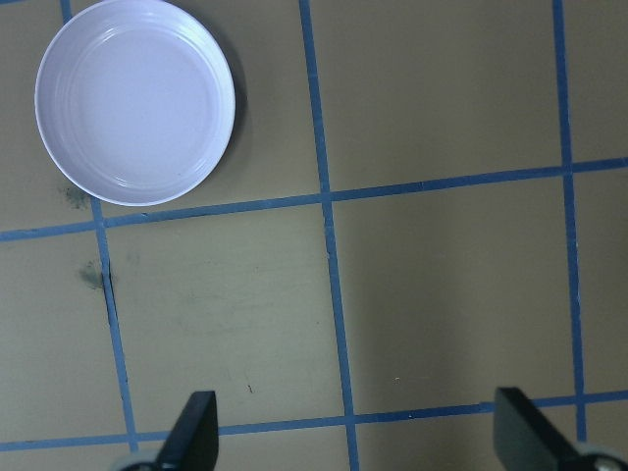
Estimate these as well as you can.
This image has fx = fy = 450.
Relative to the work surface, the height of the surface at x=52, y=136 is 2.1cm.
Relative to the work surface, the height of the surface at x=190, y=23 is 2.0cm.
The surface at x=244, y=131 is 0.0cm above the work surface.
